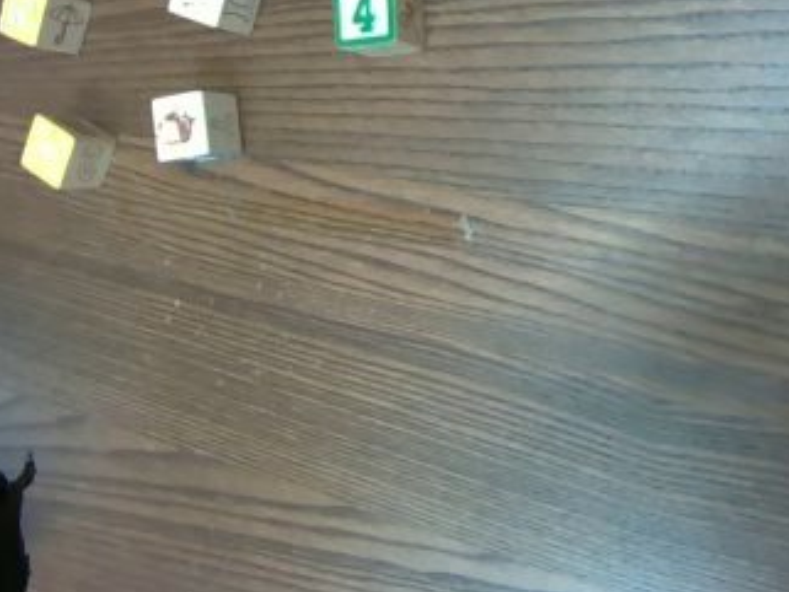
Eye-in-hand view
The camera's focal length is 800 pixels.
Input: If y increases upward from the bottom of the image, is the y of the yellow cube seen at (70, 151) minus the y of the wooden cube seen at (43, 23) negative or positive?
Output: Negative.
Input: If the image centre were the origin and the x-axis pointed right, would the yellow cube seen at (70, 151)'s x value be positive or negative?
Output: Negative.
